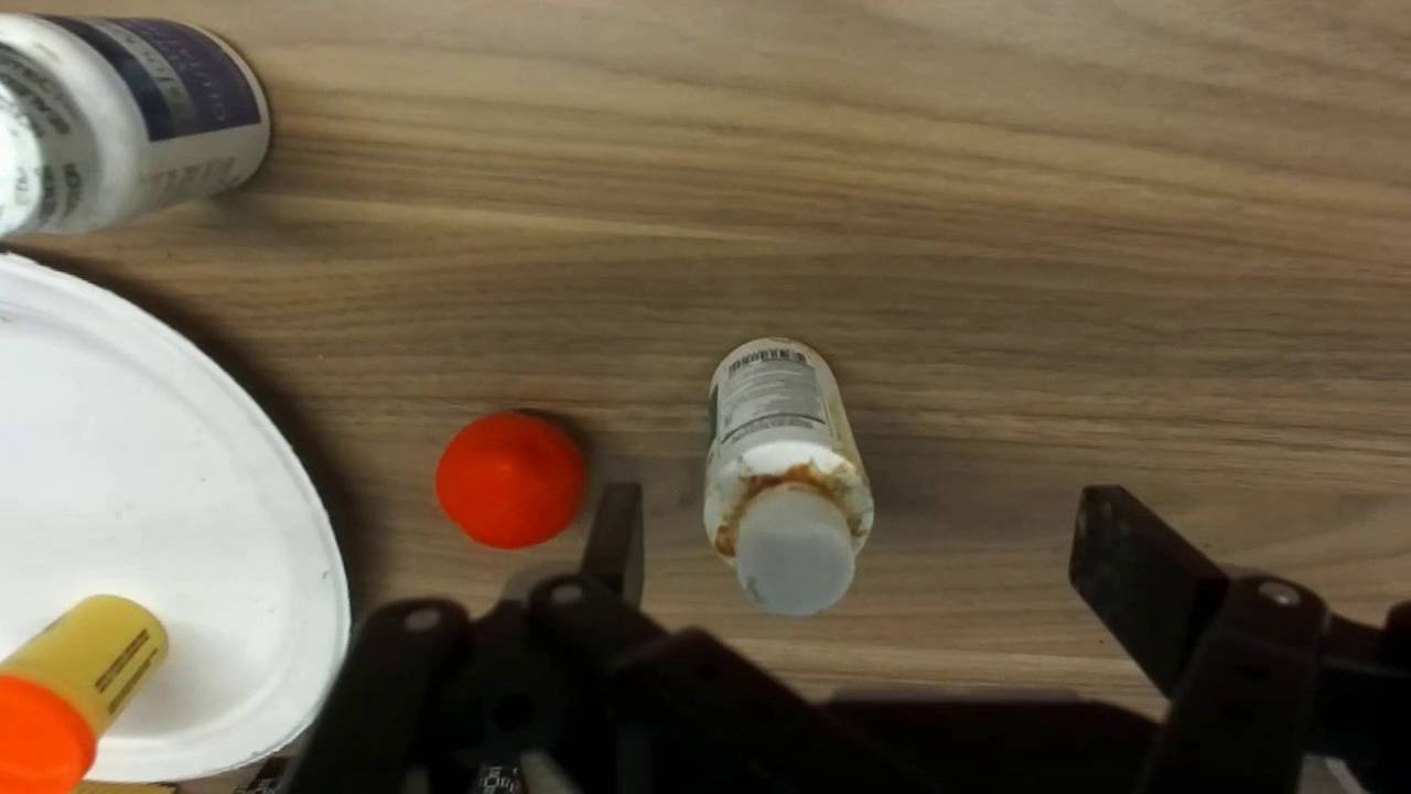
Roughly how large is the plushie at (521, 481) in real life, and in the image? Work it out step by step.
Real size ≈ 4.5 cm
Endpoints: (435, 481), (585, 481)
Size in pixels = 585 - 435 = 150 px
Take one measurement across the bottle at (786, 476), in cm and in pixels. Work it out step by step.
Real size ≈ 4.0 cm
Endpoints: (704, 472), (869, 481)
Size in pixels = √((869 - 704)² + (481 - 472)²) = 165 px
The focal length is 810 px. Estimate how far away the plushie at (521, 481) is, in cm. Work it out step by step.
Distance = focal length × real size / size in pixels = 810 × 4.5 / 150 = 24.3 cm
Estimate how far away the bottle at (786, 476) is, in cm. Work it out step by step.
Distance = focal length × real size / size in pixels = 810 × 4.0 / 165 = 19.6 cm
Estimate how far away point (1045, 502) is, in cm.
27.9
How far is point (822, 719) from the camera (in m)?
0.08
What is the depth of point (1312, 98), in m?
0.22
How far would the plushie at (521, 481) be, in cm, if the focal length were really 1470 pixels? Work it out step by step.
Distance = focal length × real size / size in pixels = 1470 × 4.5 / 150 = 44.1 cm
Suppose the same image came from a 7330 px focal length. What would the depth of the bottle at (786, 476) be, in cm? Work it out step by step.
Distance = focal length × real size / size in pixels = 7330 × 4.0 / 165 = 177.7 cm
